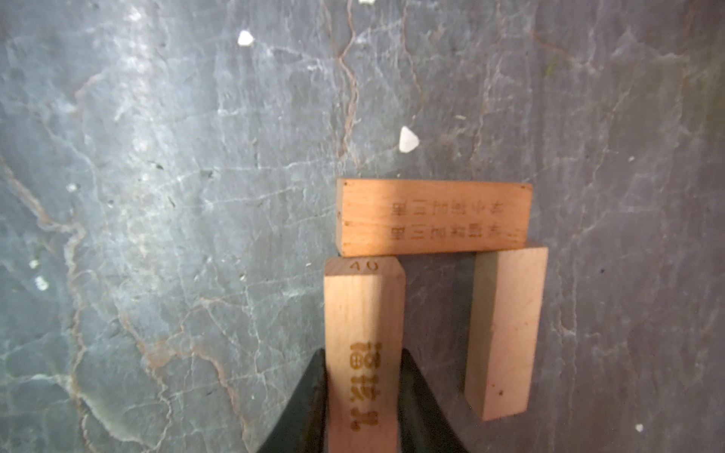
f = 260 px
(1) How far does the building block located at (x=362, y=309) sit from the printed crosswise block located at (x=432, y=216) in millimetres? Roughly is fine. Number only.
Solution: 40
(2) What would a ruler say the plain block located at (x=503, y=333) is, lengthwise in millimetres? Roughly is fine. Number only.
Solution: 74
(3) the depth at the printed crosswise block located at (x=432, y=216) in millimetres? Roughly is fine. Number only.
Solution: 93
